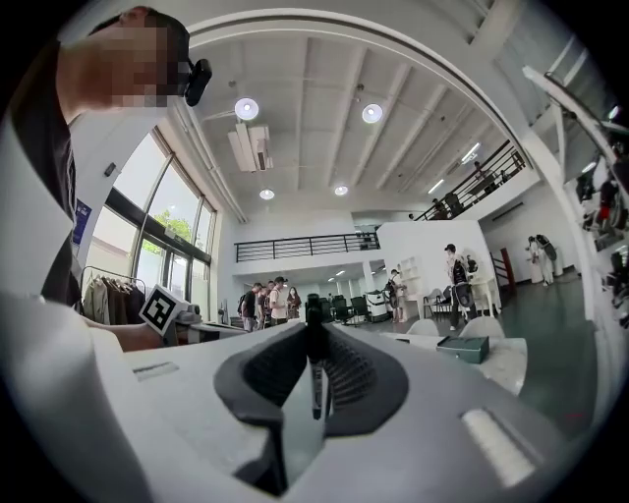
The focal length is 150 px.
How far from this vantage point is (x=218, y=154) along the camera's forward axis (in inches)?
164.44

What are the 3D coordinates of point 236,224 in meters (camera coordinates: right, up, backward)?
(-3.540, 1.163, -6.059)

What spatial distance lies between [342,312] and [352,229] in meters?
3.764

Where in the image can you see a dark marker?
(315,378)

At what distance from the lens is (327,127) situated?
433.6 cm

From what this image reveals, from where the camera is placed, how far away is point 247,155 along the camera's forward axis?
381.5 cm

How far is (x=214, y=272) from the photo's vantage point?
4165mm

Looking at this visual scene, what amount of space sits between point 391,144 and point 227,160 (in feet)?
21.895

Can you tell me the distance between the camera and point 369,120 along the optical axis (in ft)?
10.145

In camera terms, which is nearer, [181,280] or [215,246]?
[181,280]

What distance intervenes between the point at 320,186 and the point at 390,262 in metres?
4.931

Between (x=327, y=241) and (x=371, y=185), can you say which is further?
(x=371, y=185)

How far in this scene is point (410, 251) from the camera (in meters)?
4.602

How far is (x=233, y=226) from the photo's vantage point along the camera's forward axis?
577.2 cm

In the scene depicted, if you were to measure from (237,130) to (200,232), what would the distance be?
329.6 centimetres

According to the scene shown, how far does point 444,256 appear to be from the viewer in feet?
10.922

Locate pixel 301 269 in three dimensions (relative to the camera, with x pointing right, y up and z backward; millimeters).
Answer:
(-591, -767, -5858)

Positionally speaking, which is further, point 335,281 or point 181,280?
point 335,281
